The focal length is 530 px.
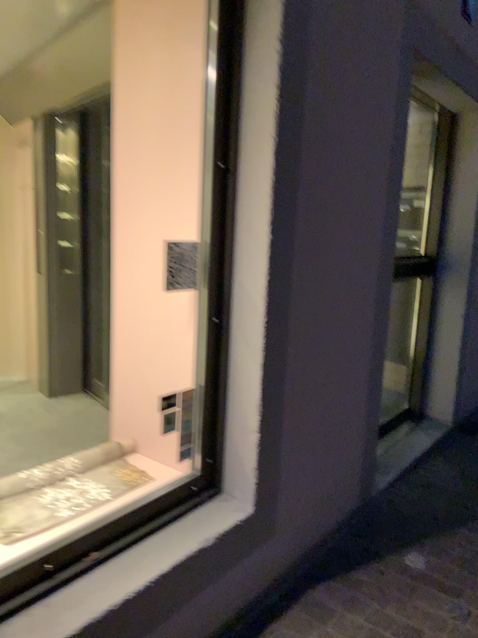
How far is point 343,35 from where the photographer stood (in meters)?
1.75

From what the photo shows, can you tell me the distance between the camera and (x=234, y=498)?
1.78 metres

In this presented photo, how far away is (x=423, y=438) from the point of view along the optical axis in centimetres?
336

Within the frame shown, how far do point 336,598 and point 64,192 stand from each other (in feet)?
11.9

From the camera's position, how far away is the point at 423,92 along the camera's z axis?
10.2 ft

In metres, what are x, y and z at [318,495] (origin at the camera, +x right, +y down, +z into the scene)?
(0.32, 0.72, 2.08)

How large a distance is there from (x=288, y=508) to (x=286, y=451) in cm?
23

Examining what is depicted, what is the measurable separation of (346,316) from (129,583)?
121 centimetres

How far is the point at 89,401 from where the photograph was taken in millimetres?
3959

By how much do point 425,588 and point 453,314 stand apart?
2005 millimetres

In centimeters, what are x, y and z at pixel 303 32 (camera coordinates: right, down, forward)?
(20, -84, 159)

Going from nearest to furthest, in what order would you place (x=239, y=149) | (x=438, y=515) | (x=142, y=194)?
1. (x=239, y=149)
2. (x=142, y=194)
3. (x=438, y=515)

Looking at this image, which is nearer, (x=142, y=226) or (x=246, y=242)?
(x=246, y=242)

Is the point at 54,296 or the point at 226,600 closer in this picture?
the point at 226,600

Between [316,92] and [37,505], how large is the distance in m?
1.52

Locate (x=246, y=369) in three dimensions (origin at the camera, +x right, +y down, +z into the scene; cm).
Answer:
(3, 18, 172)

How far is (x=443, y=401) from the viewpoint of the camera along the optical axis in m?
3.63

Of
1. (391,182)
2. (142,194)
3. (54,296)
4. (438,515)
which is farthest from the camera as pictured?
(54,296)

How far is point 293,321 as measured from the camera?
5.82 feet

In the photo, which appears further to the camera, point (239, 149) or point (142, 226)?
point (142, 226)

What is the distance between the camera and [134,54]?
174 centimetres

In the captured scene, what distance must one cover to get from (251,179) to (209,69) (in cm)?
35

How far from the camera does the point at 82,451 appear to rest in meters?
1.97
